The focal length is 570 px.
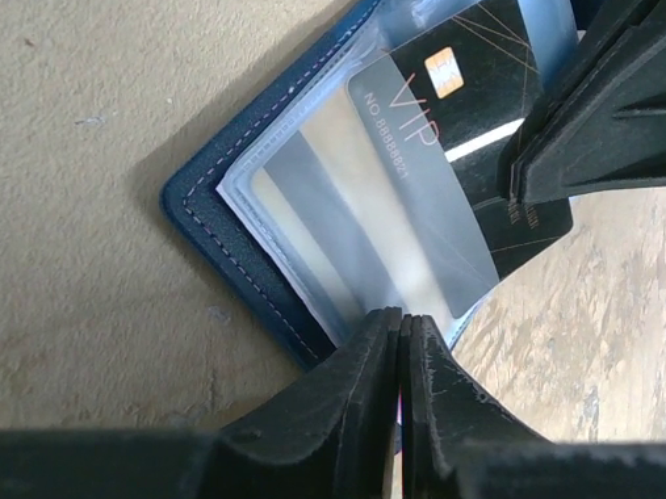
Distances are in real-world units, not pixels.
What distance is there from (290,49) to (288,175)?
0.030 meters

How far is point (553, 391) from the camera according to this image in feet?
0.816

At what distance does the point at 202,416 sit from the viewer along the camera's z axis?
0.129m

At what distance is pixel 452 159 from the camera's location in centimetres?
15.7

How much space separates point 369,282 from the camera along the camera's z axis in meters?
0.152

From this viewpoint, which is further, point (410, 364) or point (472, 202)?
point (472, 202)

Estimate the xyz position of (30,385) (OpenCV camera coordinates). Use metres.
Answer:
(-0.050, 0.023, 0.106)

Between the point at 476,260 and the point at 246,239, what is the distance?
0.079 m

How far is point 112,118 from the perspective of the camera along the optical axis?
110mm

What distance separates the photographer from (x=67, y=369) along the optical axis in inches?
4.30

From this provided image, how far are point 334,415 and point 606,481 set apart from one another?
0.176 feet

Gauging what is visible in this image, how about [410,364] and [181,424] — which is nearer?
[410,364]

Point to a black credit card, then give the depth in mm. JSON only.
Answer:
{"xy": [493, 41], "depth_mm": 152}

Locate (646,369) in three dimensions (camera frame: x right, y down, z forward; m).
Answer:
(0.205, 0.079, 0.345)

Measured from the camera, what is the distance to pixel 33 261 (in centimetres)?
10.4

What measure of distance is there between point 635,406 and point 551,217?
223 millimetres

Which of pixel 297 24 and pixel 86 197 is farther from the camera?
pixel 297 24

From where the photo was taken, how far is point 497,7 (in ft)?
0.494
